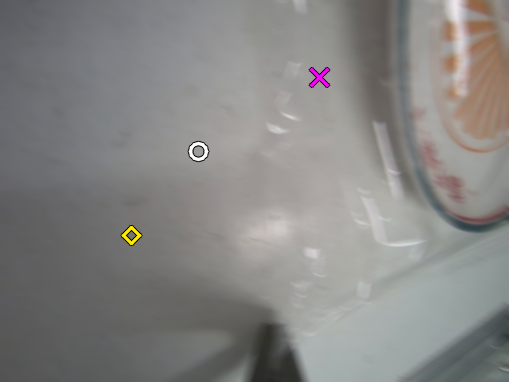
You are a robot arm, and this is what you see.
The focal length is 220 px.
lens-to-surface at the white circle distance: 7.1 centimeters
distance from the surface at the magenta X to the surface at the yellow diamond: 8.1 centimeters
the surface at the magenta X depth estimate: 8.1 centimeters
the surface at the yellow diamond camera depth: 6.9 centimeters
